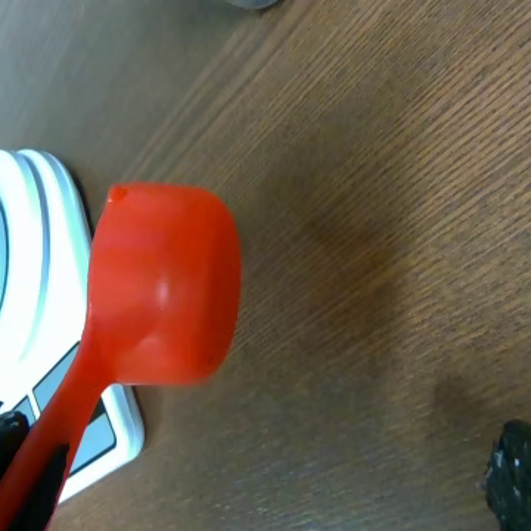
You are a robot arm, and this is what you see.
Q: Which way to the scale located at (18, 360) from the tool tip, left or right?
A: left
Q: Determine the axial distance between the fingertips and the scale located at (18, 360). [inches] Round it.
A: 6
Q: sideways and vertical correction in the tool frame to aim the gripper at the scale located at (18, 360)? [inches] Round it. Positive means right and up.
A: -6, -4
